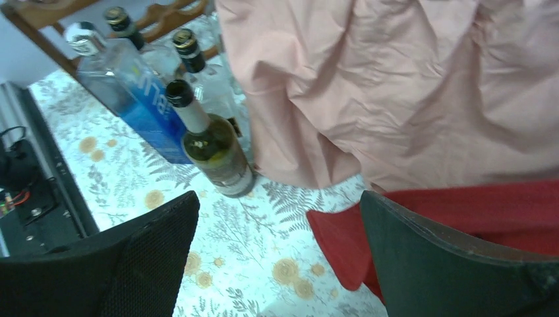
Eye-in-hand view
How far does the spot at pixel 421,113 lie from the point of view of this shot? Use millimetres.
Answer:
355 millimetres
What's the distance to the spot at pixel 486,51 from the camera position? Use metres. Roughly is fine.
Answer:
0.27 metres
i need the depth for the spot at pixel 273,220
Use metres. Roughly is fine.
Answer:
0.53 metres
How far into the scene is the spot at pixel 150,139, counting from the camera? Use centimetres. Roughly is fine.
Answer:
48 centimetres
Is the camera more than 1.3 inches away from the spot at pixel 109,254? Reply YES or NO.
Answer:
YES
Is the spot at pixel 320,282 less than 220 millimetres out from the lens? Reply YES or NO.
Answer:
NO
